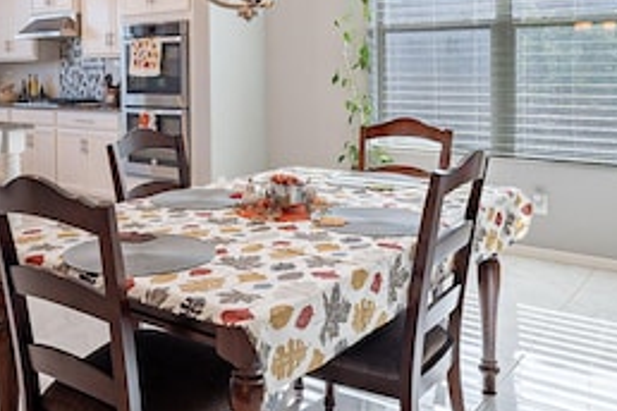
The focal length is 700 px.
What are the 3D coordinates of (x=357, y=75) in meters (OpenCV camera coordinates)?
(0.32, -0.90, 4.76)

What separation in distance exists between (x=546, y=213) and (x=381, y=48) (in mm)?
1458

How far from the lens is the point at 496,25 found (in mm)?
4312

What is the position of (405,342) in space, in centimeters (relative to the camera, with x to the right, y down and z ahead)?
(22, 32, 185)

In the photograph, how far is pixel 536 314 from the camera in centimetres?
358

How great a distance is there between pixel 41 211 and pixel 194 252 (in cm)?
45

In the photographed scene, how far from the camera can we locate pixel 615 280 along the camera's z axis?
4.06m

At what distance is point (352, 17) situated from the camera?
4.69 meters

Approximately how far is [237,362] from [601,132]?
3301 mm

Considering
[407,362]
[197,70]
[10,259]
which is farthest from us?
[197,70]

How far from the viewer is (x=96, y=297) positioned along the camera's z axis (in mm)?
1402

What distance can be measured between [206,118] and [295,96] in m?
0.71

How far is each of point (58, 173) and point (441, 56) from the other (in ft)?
10.8

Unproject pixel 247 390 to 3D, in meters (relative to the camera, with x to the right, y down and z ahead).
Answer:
(-0.13, 0.36, 1.47)

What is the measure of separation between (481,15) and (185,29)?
1.98 meters

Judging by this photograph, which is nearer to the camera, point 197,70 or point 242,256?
point 242,256

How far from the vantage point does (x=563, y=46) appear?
415 cm

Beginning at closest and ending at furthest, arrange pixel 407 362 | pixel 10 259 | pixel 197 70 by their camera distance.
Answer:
pixel 10 259 < pixel 407 362 < pixel 197 70

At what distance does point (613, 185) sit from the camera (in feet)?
13.6

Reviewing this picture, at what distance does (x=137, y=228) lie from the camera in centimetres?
199

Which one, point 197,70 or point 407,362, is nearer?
point 407,362

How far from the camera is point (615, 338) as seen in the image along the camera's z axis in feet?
10.9
